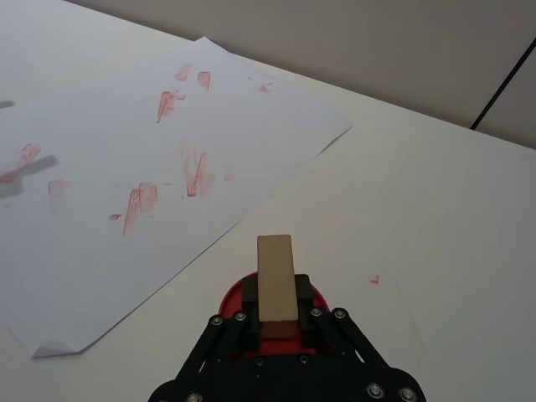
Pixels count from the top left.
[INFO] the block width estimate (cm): 1.7
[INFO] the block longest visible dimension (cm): 4.9
